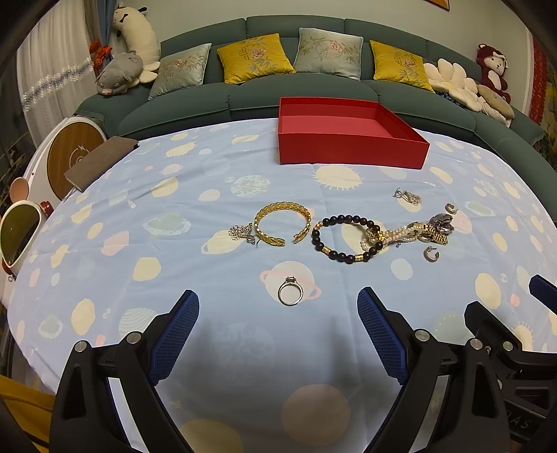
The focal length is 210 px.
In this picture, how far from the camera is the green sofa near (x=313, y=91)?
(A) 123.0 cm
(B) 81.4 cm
(B) 81.4 cm
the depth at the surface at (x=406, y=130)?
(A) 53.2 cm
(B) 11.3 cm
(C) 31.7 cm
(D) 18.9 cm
(C) 31.7 cm
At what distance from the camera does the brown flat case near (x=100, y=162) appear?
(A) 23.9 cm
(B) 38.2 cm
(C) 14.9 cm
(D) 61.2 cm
(B) 38.2 cm
